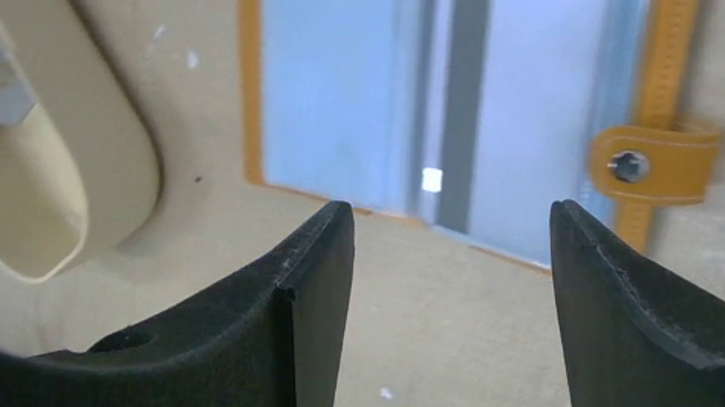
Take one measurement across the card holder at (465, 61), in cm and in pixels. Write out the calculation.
Physical size: about 16.4 cm
Opposite edges: (241, 73), (706, 124)
Size in pixels = sqrt((706 - 241)^2 + (124 - 73)^2) = 468 px
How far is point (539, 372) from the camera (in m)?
0.244
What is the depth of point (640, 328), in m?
0.079
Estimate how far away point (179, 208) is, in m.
0.312
